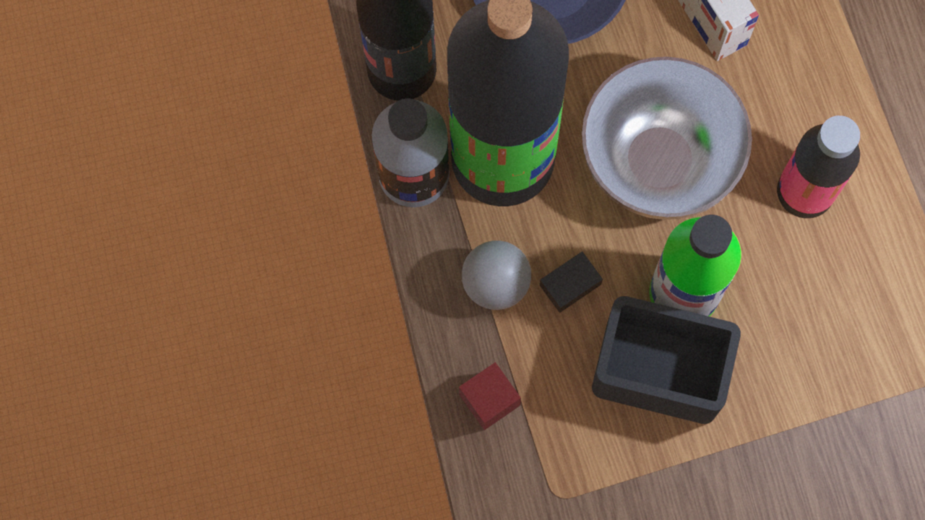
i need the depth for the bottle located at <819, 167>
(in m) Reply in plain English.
In camera coordinates, the bottle located at <819, 167> has a depth of 1.34 meters.
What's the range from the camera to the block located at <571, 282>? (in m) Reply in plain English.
The block located at <571, 282> is at a depth of 1.42 meters.
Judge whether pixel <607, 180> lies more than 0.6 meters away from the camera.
Yes.
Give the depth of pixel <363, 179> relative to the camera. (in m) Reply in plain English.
The distance between the lens and pixel <363, 179> is 2.37 meters.
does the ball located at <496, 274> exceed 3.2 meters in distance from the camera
No.
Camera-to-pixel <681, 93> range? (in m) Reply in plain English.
In camera coordinates, pixel <681, 93> has a depth of 1.46 meters.
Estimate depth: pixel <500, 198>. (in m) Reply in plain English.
The z-distance from the camera to pixel <500, 198> is 1.43 meters.
